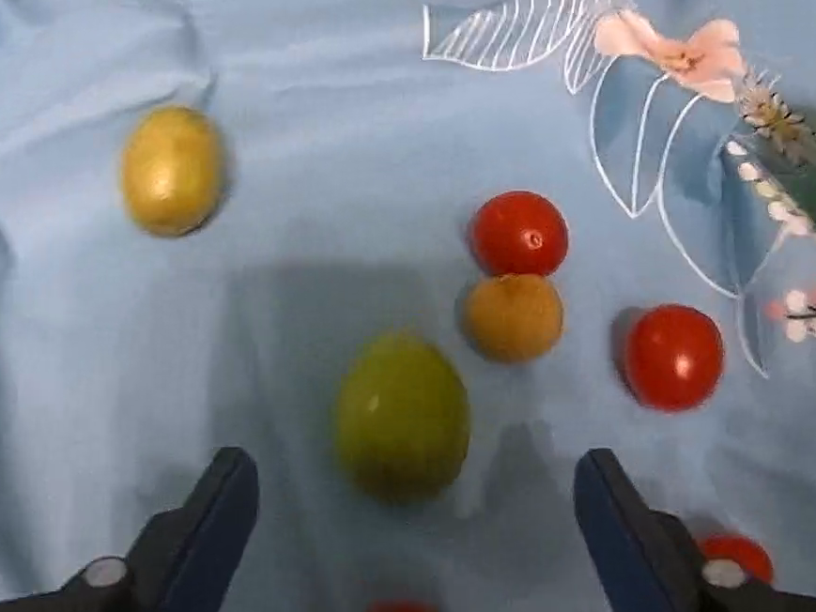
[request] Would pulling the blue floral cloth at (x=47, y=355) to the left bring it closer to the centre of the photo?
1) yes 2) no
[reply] 2)
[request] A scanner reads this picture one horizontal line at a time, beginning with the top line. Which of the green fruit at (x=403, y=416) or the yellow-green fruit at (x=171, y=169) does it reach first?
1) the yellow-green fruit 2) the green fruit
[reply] 1)
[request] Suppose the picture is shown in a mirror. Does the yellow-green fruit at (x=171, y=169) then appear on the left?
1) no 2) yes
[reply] 1)
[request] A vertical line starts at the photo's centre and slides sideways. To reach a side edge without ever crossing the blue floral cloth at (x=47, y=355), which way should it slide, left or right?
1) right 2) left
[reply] 1)
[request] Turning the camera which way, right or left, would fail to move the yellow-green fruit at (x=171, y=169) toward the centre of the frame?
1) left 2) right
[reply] 2)
